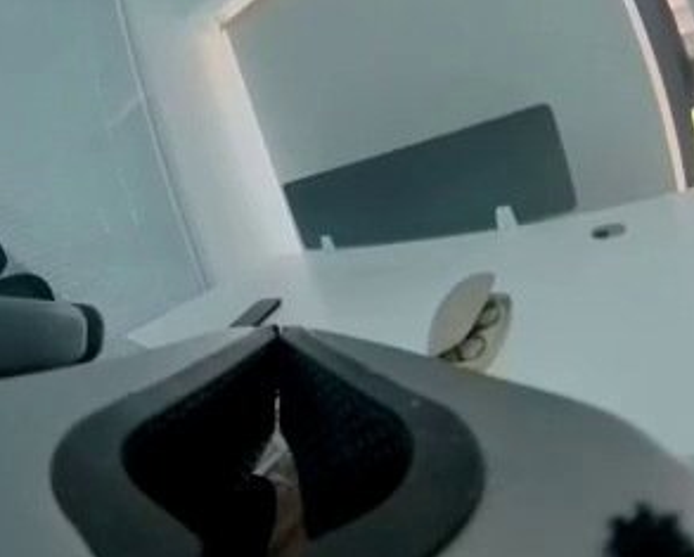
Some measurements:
<question>distance from camera to the spot at (x=598, y=20) in centimeters? A rough figure will do. Answer in JSON.</question>
<answer>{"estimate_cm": 63}</answer>
<question>I'd like the distance from the camera to the spot at (x=148, y=176). I need it in centimeters. A rough figure will do. Answer in JSON.</question>
<answer>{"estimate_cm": 101}</answer>
<question>What's the depth of the spot at (x=76, y=136) in this frame in centimeters? A rough figure will do. Answer in JSON.</question>
<answer>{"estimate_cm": 82}</answer>
<question>Tell me the distance from the camera to the spot at (x=264, y=8). I need it in centimeters. A rough figure will do. Answer in JSON.</question>
<answer>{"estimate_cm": 100}</answer>
<question>Where along the depth axis is the spot at (x=304, y=129), counting from the camera in centimeters? A rough figure will do. Answer in JSON.</question>
<answer>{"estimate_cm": 118}</answer>
